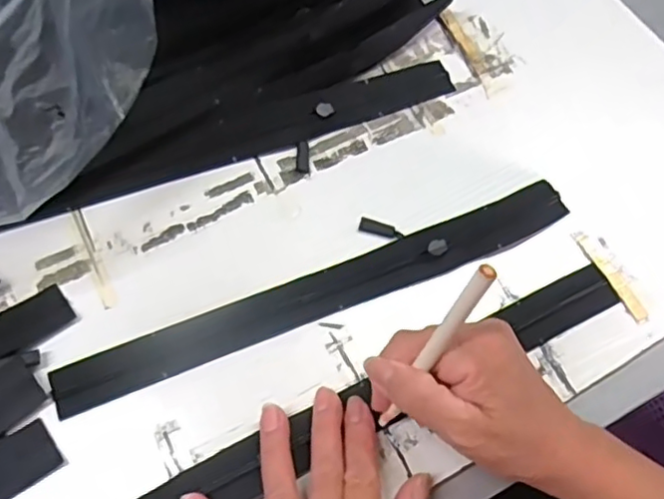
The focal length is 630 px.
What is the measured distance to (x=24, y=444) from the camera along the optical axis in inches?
13.94

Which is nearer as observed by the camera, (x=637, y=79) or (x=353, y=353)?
(x=353, y=353)

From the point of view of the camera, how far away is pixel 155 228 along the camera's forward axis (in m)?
0.420

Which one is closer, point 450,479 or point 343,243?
point 450,479

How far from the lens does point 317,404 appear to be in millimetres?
368

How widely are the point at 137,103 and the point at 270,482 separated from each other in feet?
0.838

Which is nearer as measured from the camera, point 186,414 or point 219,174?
point 186,414

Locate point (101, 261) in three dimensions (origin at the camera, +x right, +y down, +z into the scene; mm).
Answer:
(-149, 8, 407)

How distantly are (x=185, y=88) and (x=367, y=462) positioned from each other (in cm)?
27.3

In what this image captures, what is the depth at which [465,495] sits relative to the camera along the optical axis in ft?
1.180

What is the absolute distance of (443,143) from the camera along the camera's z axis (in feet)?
1.508

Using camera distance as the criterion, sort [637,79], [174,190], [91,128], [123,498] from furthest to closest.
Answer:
[637,79] → [174,190] → [91,128] → [123,498]

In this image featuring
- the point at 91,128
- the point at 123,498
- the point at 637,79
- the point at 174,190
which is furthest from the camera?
the point at 637,79

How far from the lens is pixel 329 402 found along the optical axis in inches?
14.45

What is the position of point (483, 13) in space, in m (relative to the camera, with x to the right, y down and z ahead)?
(0.123, -0.191, 0.513)

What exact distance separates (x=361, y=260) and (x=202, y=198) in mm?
116

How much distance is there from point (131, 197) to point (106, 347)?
10.5 cm

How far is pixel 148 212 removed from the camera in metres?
0.425

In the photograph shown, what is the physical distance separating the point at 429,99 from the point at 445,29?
70 millimetres

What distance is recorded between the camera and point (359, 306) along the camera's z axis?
401mm

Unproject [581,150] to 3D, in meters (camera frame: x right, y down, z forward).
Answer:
(0.180, -0.072, 0.456)

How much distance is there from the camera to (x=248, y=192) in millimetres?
435

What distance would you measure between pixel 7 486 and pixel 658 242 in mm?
430
